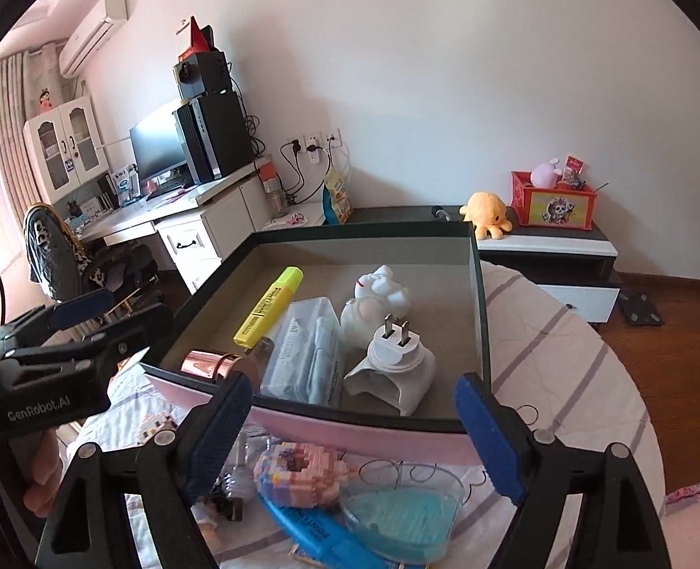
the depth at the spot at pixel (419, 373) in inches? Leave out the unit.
7.5
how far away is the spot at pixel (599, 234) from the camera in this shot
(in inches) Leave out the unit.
34.3
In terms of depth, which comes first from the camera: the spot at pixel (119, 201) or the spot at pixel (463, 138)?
spot at pixel (463, 138)
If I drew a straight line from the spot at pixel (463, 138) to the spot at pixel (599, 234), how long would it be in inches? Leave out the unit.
26.6
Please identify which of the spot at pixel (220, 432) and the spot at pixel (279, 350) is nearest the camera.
spot at pixel (220, 432)
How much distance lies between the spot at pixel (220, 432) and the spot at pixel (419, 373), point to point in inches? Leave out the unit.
5.7
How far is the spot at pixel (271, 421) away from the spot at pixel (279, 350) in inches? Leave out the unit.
1.9
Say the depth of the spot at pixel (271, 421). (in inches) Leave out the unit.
7.1
